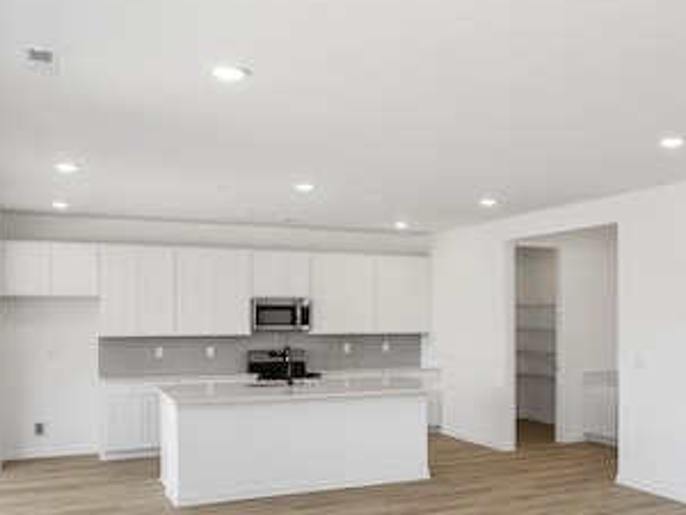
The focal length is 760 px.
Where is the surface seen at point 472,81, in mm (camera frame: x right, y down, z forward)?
(588, -785, 3402)

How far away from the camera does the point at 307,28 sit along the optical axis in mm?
2875

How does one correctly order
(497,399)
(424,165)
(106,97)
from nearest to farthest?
1. (106,97)
2. (424,165)
3. (497,399)

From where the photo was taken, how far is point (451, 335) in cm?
903

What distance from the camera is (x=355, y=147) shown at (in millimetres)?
4809

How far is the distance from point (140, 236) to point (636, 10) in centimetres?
693

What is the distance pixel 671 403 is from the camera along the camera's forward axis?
571 centimetres

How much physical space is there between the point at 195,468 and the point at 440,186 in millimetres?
2952

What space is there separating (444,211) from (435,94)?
13.4 feet

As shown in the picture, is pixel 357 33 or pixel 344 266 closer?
pixel 357 33

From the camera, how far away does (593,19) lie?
8.68 ft

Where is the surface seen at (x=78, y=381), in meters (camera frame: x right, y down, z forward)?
(-2.72, 1.31, 8.25)

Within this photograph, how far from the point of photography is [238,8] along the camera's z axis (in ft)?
8.96

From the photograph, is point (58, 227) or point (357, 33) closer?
point (357, 33)

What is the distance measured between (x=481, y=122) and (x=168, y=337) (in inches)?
213

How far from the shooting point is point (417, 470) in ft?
21.9

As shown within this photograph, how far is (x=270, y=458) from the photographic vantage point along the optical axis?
20.4 feet

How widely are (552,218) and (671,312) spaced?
181cm

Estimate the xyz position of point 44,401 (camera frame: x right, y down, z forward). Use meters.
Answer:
(-3.02, 1.50, 8.13)

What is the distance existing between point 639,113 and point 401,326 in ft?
18.8

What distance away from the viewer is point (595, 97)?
357cm

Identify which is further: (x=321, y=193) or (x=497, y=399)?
(x=497, y=399)

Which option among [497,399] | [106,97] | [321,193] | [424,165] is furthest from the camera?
[497,399]
